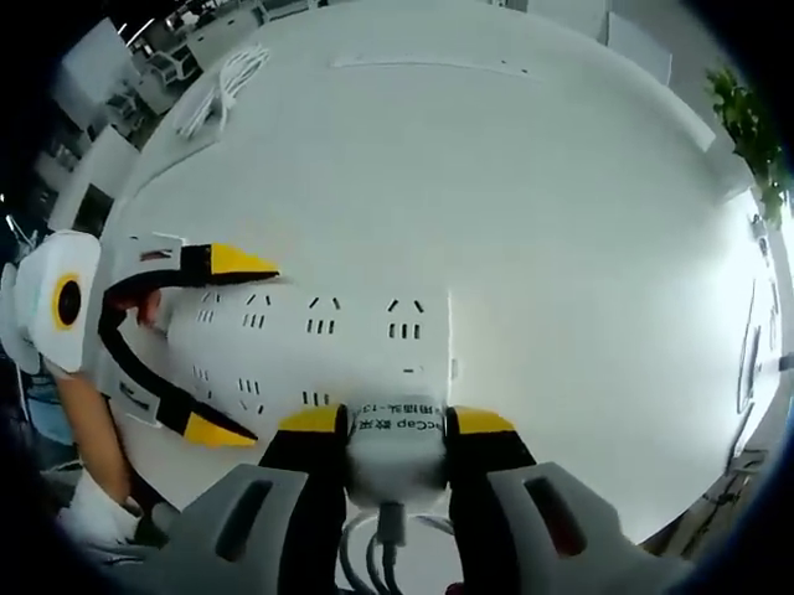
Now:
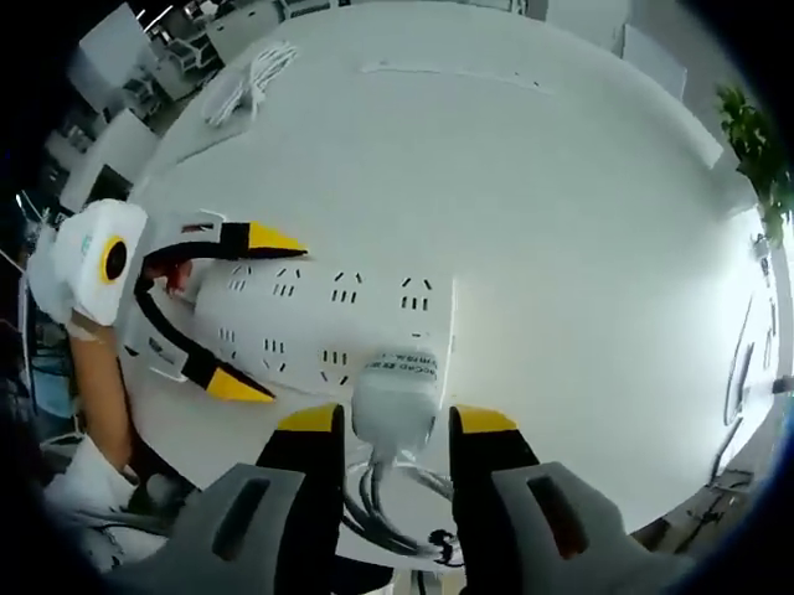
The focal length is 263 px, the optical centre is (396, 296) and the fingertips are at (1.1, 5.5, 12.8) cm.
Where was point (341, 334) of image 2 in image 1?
[321, 371]
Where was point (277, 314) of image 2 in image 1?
[249, 349]
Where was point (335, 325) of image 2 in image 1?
[313, 361]
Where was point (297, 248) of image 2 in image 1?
[266, 270]
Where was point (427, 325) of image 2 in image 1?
[421, 356]
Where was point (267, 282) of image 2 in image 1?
[236, 311]
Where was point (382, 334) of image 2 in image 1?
[368, 370]
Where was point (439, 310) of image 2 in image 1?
[434, 337]
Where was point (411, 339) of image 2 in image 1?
[402, 375]
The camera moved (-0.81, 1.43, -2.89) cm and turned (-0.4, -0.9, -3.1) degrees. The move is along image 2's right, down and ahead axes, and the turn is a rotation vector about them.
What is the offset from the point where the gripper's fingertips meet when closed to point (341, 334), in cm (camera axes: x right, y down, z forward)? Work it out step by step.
Same point in image 1: (321, 371)
Lens distortion: too large to triangulate
Estimated depth ≈ 15.9 cm
Right of the camera = (x - centre x) * depth / focal length = (341 - 396) * 15.9 / 263 = -3.3 cm
Down from the camera = (y - centre y) * depth / focal length = (334 - 296) * 15.9 / 263 = 2.3 cm
From the fingertips = (right, down, depth) - fingertips = (-3.3, 2.3, 15.9) - (1.1, 5.5, 12.8) = (-4.4, -3.2, 3.1) cm
If I closed now, would that point be between the fingertips? no
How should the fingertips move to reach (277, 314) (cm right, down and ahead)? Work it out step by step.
Same point in image 1: (249, 349)
Lens distortion: too large to triangulate
Estimated depth ≈ 16.6 cm
Right of the camera ≈ -8.2 cm
Down from the camera ≈ 1.2 cm
From the fingertips = (right, down, depth) - fingertips = (-8.2, 1.2, 16.6) - (1.1, 5.5, 12.8) = (-9.3, -4.3, 3.8) cm
If I closed now, would that point be between the fingertips? no
